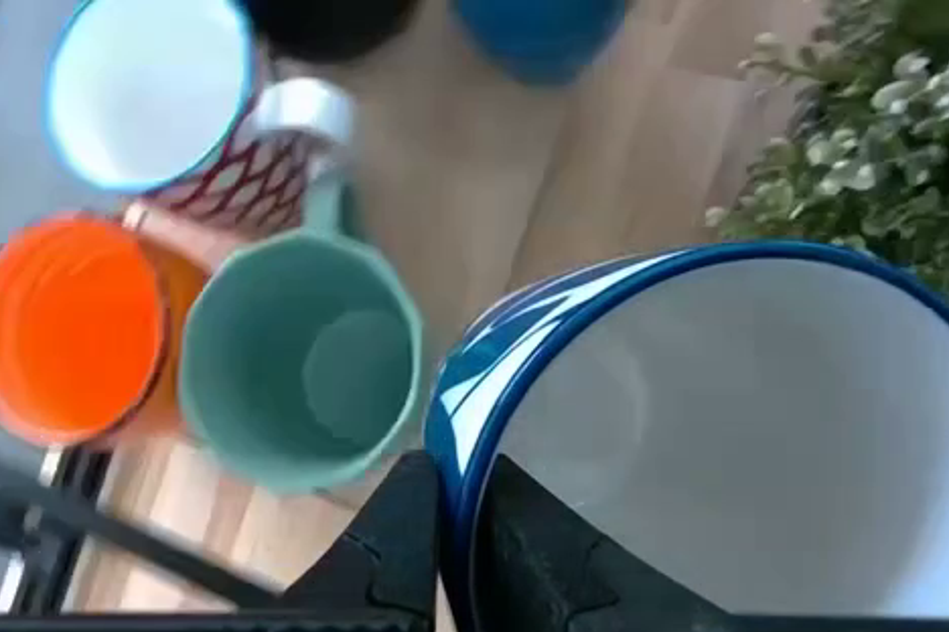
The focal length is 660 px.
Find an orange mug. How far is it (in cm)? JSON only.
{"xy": [94, 282], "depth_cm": 25.3}
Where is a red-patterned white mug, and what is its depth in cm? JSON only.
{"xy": [179, 132], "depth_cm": 22.9}
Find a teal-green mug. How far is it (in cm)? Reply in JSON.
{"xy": [301, 391], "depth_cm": 30.7}
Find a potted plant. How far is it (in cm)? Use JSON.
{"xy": [899, 179], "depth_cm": 16.0}
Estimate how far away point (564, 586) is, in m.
0.064
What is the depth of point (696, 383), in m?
0.127
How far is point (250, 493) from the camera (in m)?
0.373
